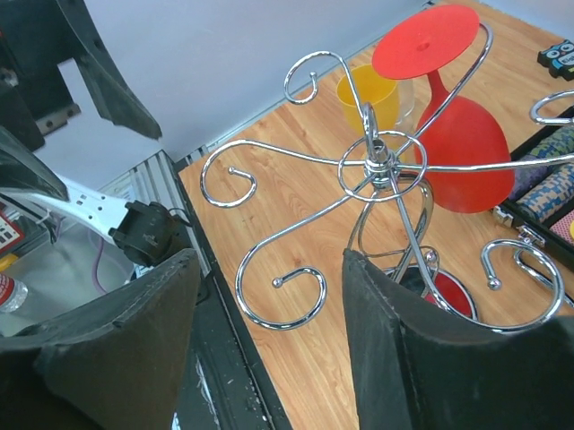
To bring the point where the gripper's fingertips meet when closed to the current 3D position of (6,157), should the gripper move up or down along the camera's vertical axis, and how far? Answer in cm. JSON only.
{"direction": "up", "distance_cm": 5.4}

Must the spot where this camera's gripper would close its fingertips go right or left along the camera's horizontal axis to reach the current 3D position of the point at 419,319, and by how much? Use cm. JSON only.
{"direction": "right", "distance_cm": 3.6}

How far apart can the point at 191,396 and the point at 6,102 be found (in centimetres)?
44.0

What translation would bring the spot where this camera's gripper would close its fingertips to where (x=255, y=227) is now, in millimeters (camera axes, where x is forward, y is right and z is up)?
(519, -47, -4)

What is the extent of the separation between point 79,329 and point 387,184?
210 mm

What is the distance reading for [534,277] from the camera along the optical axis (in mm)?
478

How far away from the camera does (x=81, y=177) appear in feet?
2.723

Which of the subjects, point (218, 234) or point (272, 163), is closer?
point (218, 234)

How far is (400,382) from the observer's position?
0.069 meters

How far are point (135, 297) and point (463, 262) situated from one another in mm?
506

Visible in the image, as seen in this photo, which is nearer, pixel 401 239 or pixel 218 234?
pixel 401 239

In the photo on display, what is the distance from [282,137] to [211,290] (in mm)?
329

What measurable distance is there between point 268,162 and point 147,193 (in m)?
0.275

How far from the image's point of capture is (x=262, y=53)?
0.812 meters

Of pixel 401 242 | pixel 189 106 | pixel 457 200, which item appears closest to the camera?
pixel 457 200

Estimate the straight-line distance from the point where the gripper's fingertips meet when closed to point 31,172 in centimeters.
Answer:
18.3

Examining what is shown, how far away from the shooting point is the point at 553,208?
479 millimetres

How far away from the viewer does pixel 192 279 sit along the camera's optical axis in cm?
13.6

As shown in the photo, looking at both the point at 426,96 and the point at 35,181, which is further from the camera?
the point at 426,96

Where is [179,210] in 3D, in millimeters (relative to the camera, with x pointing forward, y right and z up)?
(749, -209, 8)

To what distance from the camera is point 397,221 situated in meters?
0.582

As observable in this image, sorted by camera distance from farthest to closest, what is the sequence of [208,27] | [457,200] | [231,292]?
[208,27] → [231,292] → [457,200]

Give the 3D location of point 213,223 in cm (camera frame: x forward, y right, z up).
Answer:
(70.7, -13.6, -1.6)

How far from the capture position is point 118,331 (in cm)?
7.7

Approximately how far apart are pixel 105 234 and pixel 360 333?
1.727 feet

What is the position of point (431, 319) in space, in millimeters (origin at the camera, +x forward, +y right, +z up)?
(81, 30, -22)

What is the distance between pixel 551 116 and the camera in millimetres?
585
